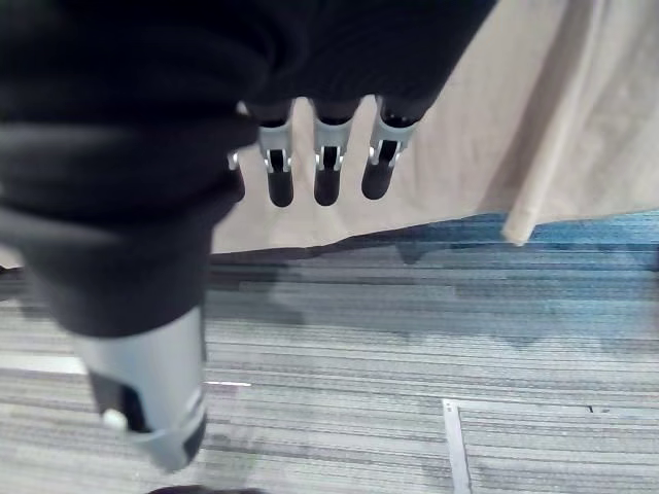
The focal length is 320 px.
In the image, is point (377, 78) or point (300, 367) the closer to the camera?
point (377, 78)

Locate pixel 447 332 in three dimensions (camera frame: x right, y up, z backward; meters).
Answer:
(0.181, -0.097, -0.464)

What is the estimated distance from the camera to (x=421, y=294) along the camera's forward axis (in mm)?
497

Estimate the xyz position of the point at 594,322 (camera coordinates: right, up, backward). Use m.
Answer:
(0.376, -0.078, -0.443)

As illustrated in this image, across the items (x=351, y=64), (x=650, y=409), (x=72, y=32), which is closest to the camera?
(x=72, y=32)

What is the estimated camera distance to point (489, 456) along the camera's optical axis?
38.9 cm

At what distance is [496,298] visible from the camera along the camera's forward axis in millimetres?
478

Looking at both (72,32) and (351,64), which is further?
(351,64)

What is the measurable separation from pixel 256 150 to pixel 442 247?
0.359m

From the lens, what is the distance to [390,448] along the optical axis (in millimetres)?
406

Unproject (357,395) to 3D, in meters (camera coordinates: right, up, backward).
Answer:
(0.049, -0.177, -0.439)

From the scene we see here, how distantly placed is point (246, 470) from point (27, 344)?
44.4cm

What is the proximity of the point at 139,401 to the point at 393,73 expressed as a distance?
0.313 feet

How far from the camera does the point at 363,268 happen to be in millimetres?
529

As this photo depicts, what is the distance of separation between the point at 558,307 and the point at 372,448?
0.328m

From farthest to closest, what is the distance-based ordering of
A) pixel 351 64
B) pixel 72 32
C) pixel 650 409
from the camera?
pixel 650 409 > pixel 351 64 > pixel 72 32

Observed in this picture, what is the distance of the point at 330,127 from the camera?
143 millimetres

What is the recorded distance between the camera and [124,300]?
0.059 metres

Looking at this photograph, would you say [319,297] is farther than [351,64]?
Yes

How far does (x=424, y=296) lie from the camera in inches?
19.46

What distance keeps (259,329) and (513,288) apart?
38.9 cm

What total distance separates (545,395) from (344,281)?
30.6 centimetres

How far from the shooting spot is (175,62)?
0.047 metres
